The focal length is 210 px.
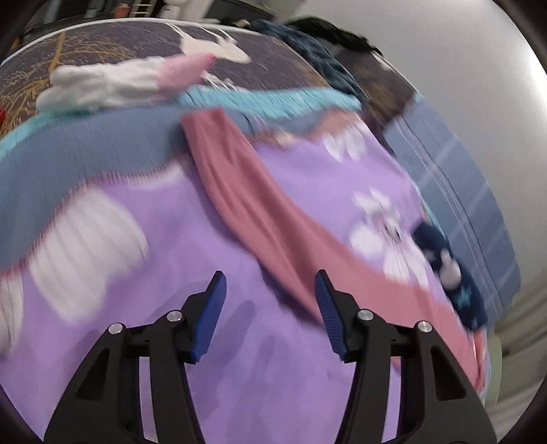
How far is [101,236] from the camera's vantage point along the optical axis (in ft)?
0.293

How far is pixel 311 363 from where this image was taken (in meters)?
0.123

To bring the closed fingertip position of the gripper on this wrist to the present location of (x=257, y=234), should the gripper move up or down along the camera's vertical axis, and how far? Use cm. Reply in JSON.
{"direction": "up", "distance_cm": 2.5}

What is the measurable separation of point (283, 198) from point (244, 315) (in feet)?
0.344

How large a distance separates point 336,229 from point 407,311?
0.481 feet

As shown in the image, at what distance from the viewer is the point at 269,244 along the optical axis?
0.160m

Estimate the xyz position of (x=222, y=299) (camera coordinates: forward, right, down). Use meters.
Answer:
(0.104, -0.026, 0.040)

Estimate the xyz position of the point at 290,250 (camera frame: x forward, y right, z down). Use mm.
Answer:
(170, 16, 23)

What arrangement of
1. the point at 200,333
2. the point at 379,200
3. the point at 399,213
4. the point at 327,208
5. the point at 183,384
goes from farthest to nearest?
the point at 399,213 > the point at 379,200 > the point at 327,208 > the point at 200,333 > the point at 183,384

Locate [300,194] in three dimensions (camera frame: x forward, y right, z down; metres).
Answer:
(0.241, 0.034, -0.033)

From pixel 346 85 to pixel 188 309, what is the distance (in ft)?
2.980

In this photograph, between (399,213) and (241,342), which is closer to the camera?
(241,342)

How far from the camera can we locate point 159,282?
0.339 feet

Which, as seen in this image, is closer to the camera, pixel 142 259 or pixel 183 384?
pixel 183 384

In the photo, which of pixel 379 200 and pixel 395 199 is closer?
pixel 379 200

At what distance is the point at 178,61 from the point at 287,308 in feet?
0.784

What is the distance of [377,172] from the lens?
1.452ft

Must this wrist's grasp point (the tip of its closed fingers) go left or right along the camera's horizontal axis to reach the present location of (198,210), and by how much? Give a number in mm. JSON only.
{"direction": "left", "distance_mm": 50}

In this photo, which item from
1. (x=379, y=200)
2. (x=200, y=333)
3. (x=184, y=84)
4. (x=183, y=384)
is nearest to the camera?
(x=183, y=384)

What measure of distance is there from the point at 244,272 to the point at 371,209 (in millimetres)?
273

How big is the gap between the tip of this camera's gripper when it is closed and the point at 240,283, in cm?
2.0

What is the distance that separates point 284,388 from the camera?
4.09 inches

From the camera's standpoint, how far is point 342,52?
0.777 meters

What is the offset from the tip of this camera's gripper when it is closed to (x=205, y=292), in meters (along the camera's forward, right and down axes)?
(-0.040, -0.030, -0.002)

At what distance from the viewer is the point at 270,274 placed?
5.82 inches

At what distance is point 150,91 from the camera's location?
0.135 meters

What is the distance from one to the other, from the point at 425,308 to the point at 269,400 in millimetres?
254
